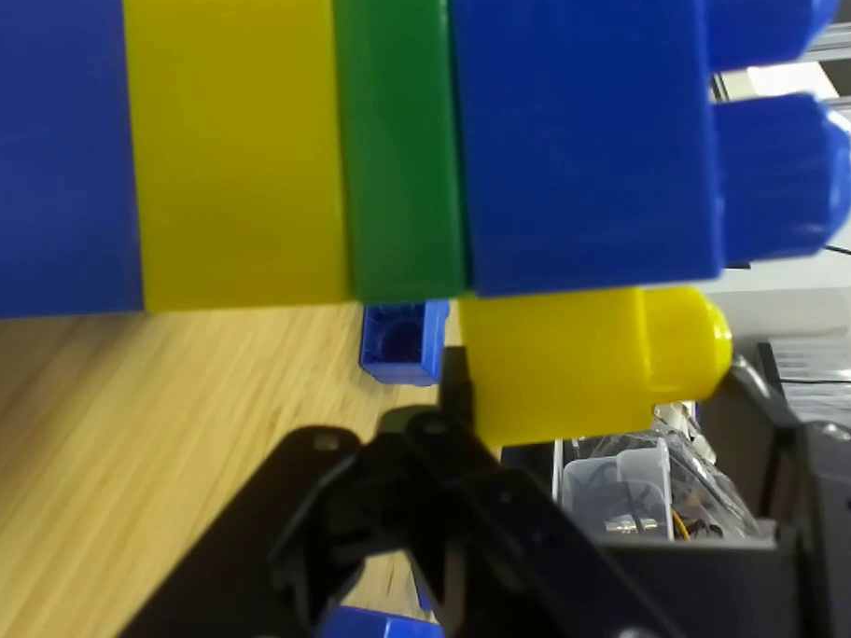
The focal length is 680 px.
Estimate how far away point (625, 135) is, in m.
0.108
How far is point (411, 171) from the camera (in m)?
0.115
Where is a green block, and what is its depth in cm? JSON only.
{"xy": [399, 134], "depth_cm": 11.4}
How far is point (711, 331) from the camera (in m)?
0.146
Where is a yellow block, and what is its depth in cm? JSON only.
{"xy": [558, 367], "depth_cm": 14.1}
